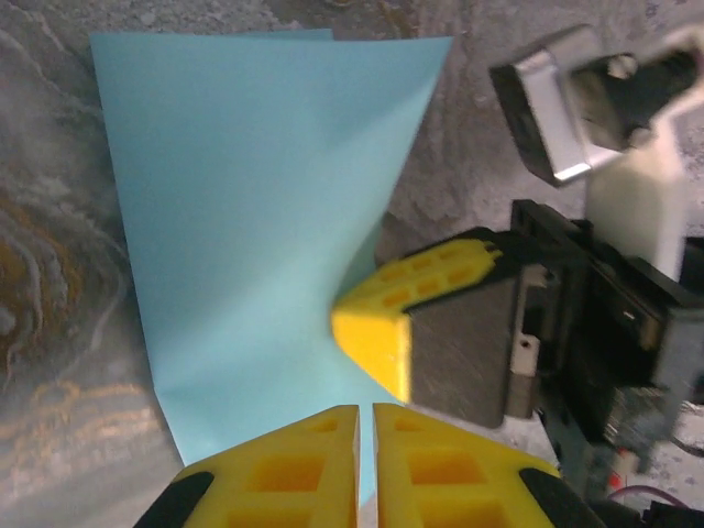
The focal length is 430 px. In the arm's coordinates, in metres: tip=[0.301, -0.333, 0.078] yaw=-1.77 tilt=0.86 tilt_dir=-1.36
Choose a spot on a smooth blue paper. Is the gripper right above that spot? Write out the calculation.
Smooth blue paper: pixel (260, 149)
Going straight down, the gripper lands at: (219, 357)
Gap right in the image ≈ 0.017 m
Gap up in the image ≈ 0.065 m
Image right, in the arm's axes = (cos(yaw), sin(yaw)) = (cos(-1.77), sin(-1.77)) = (-0.198, -0.980)
Image up, in the arm's axes = (-sin(yaw), cos(yaw)) = (0.980, -0.198)
Move = gap right · image right + gap up · image up = 0.017 · (-0.198, -0.980) + 0.065 · (0.980, -0.198) = (0.060, -0.030) m
Goal = tip + move = (0.301, -0.333) + (0.060, -0.030) = (0.361, -0.363) m
Distance to move = √(0.060² + (-0.030)²) = 0.067 m
Lined up (within 0.02 m)? 0.067 ≥ 0.02, so no
